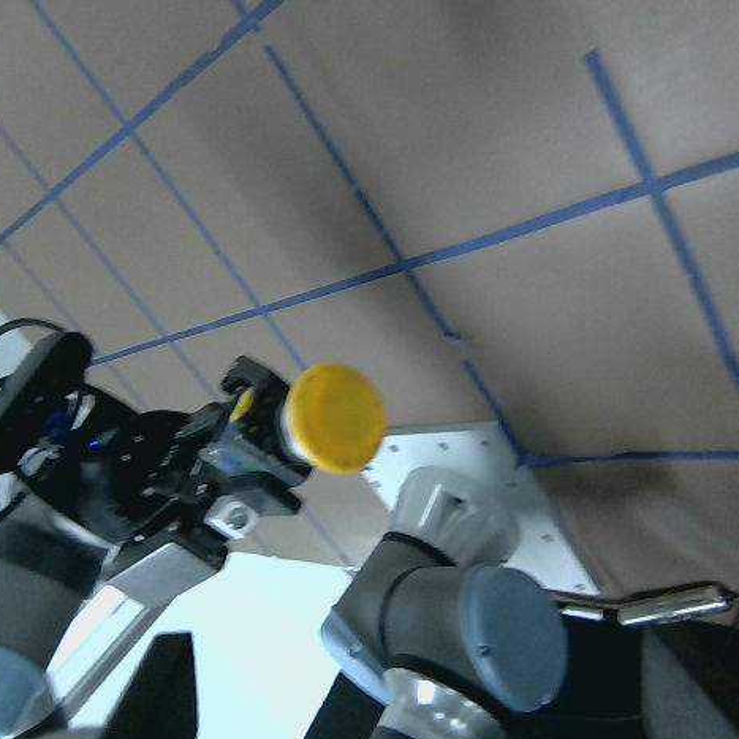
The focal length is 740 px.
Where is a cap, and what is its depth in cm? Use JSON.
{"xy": [337, 418], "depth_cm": 34.4}
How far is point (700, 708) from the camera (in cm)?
12.1
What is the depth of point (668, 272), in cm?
51.4
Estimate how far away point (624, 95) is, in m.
0.457
